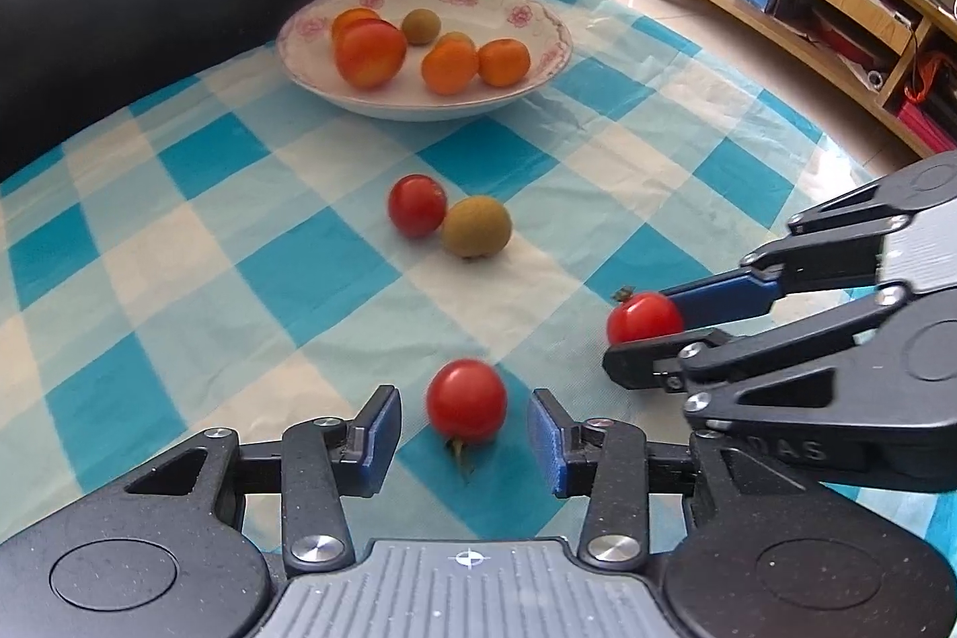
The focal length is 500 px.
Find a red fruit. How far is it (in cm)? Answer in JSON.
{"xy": [647, 313], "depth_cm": 15.9}
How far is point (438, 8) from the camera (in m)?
0.317
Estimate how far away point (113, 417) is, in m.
0.153
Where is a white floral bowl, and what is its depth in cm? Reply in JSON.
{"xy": [487, 10], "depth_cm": 31.2}
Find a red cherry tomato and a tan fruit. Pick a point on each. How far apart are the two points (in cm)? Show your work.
Red cherry tomato: pixel (468, 395), depth: about 15.2 cm
Tan fruit: pixel (475, 228), depth: about 20.1 cm
Offset across the image: about 5.6 cm
Depth offset = 20.1 - 15.2 = 4.9 cm
Distance = sqrt(offset across the image^2 + depth offset^2) = sqrt(5.6^2 + 4.9^2) = 7.4 cm
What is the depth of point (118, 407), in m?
0.156
